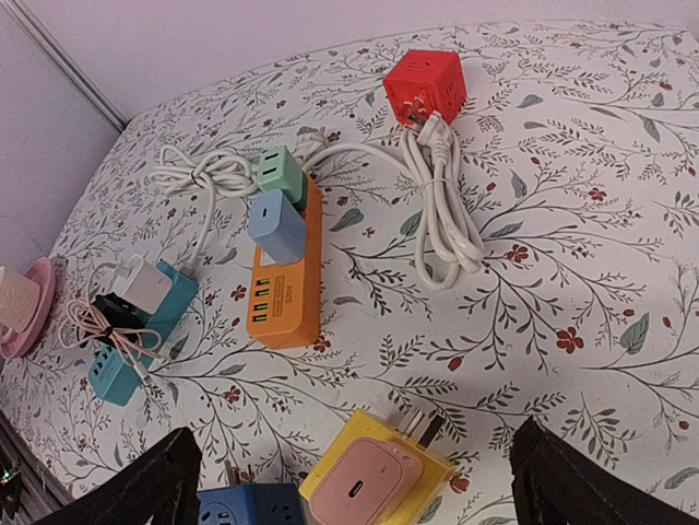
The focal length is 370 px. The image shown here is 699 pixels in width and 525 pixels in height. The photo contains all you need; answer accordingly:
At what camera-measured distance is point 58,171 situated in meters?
0.639

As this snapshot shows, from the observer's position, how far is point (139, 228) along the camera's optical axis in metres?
0.468

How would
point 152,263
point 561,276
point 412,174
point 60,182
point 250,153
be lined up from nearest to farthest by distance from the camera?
point 561,276 → point 412,174 → point 152,263 → point 250,153 → point 60,182

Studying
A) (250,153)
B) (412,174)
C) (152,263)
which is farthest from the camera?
(250,153)

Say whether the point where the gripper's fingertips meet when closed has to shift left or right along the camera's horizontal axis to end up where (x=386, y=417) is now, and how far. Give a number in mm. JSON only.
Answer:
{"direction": "right", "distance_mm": 22}

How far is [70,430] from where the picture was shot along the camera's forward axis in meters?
0.331

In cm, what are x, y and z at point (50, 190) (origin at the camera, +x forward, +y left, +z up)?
(62.5, 66.0, 15.3)

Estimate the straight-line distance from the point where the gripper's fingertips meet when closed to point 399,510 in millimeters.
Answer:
91

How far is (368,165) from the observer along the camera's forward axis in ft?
1.178

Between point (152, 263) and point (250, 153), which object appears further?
point (250, 153)

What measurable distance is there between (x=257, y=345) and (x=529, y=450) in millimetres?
251

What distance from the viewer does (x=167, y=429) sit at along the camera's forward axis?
28.8 centimetres

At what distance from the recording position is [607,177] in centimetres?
25.8

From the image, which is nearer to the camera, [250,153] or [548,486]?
[548,486]

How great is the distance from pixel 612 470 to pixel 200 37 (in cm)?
77.6

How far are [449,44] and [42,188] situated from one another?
83.1 centimetres

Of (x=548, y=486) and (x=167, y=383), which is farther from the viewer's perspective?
(x=167, y=383)

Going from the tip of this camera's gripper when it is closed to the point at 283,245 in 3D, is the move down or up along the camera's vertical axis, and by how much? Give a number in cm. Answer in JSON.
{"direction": "up", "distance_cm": 6.3}

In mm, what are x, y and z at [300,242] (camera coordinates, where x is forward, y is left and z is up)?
(287, 39, 14)

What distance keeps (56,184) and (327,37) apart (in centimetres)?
65.5

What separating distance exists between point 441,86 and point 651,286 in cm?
24.4

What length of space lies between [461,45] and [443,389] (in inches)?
16.58

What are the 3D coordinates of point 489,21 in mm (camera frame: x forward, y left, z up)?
(431, -198, 340)

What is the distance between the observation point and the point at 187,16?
50.6 centimetres

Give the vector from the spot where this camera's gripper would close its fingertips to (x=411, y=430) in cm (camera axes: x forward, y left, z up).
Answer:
(12.9, -3.8, -5.8)

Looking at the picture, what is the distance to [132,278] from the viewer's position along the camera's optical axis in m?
0.295

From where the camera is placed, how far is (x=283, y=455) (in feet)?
0.798
